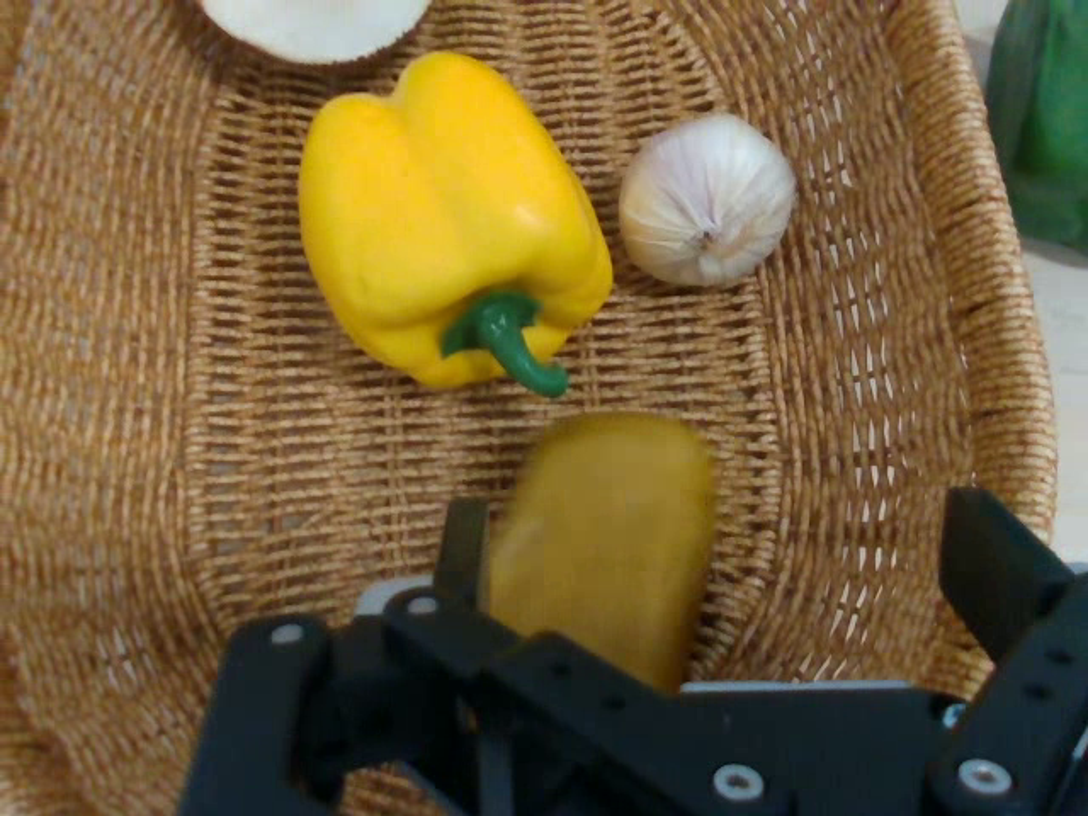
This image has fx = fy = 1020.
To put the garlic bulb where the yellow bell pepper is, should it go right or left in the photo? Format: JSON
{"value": "left"}
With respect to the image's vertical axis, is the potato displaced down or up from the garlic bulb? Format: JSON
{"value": "down"}
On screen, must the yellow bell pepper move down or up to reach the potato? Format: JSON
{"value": "down"}
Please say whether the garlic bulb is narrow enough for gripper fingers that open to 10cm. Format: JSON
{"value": true}
